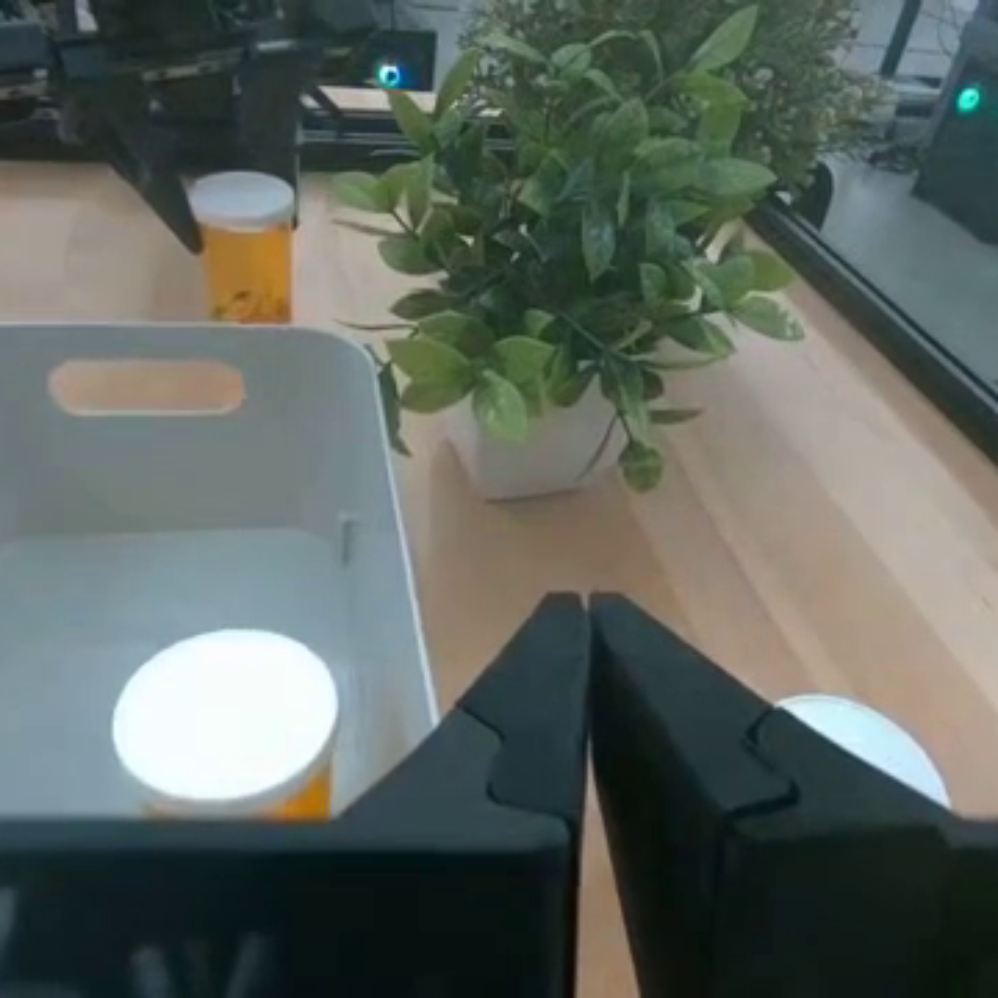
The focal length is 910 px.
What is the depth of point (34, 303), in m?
0.445
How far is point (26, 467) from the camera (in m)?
0.301
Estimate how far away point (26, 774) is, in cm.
25.0
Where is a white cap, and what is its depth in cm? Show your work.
Position in the image: (225, 711)
Edge pixels: (112, 722), (336, 722)
Size in pixels = 336 - 112 = 224 px
Physical size ~ 4.6 cm
Depth = focal length * physical size / size in pixels = 910 * 4.6 / 224 = 18.7 cm
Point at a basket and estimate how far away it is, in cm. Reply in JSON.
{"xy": [79, 536], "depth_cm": 32.1}
